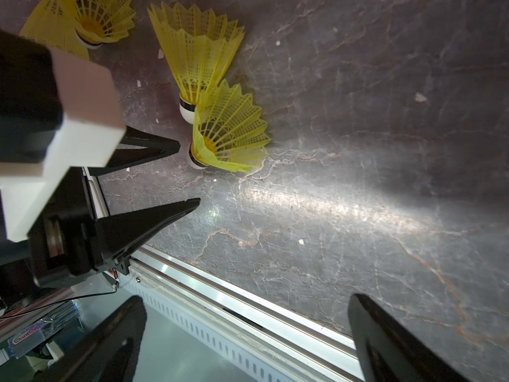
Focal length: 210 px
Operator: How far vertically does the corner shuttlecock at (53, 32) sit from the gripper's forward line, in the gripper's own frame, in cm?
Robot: up by 12.5 centimeters
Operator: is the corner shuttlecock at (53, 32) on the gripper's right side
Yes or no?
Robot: no
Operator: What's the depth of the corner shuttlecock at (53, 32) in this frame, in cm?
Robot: 23.6 centimeters
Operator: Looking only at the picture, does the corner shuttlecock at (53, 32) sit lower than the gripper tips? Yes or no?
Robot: no
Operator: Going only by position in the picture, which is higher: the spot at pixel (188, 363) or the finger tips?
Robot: the finger tips
